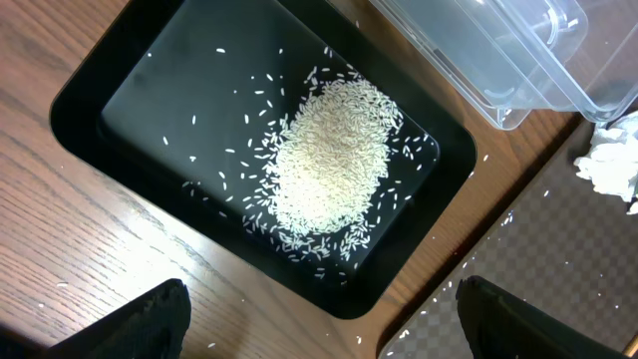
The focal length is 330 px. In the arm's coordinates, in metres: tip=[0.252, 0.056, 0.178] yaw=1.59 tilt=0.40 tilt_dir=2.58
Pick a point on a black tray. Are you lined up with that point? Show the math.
Black tray: at (95, 110)
Going straight down, the gripper lands at: (269, 193)
Offset right in the picture ≈ -0.129 m
Offset up in the picture ≈ 0.065 m
Picture right, in the arm's axes = (cos(yaw), sin(yaw)) = (cos(1.59), sin(1.59)) = (-0.019, 1.000)
Picture up, in the arm's axes = (-sin(yaw), cos(yaw)) = (-1.000, -0.019)
Move = offset right · picture right + offset up · picture up = -0.129 · (-0.019, 1.000) + 0.065 · (-1.000, -0.019) = (-0.063, -0.130) m
Target = tip + move = (0.252, 0.056) + (-0.063, -0.130) = (0.189, -0.074) m
Length of the move = √((-0.063)² + (-0.130)²) = 0.144 m
Lined up (within 0.02 m)? 0.144 ≥ 0.02, so no
